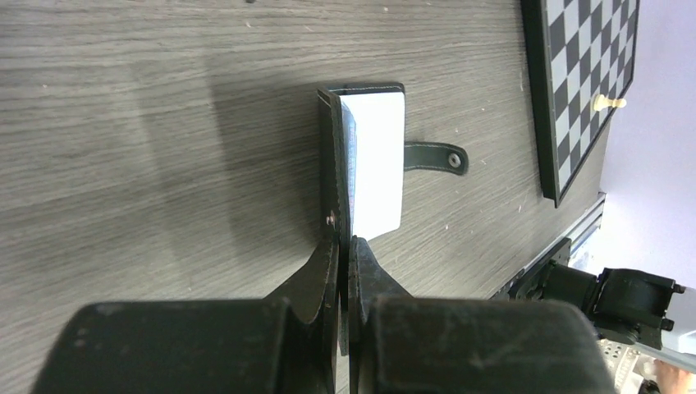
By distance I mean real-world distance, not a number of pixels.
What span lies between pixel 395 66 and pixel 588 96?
1.135 feet

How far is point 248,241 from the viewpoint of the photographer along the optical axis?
18.9cm

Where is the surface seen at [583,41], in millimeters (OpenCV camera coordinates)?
(263, -176, 393)

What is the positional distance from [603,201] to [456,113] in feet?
1.909

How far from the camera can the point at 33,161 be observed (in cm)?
12.5

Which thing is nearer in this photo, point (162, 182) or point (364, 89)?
point (162, 182)

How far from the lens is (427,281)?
1.048ft

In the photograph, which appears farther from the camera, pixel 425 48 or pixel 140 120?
pixel 425 48

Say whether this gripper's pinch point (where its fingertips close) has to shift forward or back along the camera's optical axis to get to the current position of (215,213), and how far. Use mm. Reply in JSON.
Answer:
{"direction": "forward", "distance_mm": 24}

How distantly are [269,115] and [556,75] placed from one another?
32.5 centimetres

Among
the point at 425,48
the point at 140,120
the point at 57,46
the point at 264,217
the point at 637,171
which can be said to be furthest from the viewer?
the point at 637,171

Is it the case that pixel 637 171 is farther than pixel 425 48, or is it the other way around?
pixel 637 171

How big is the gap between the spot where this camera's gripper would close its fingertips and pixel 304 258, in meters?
0.074

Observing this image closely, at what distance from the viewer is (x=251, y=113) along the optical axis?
176 mm

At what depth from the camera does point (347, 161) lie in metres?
0.130

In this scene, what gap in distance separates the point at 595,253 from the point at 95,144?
86.8cm

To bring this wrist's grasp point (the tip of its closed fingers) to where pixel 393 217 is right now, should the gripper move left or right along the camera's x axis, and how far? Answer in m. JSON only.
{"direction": "right", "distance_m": 0.035}

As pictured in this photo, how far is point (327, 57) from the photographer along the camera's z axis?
19.9 centimetres

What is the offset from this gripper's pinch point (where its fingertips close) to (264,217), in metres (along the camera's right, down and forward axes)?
(-0.042, -0.007, 0.044)

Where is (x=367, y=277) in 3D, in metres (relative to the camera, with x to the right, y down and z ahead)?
(0.005, 0.021, 0.096)

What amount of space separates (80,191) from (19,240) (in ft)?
0.082

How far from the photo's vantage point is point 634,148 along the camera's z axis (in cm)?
62.6

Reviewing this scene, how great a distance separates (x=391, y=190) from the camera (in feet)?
0.776

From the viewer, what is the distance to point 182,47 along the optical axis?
0.488ft

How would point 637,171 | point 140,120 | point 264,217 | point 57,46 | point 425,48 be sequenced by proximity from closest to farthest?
point 57,46, point 140,120, point 264,217, point 425,48, point 637,171

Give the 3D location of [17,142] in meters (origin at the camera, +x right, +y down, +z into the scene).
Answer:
(-0.114, -0.019, 0.121)

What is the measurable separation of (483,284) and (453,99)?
0.220 m
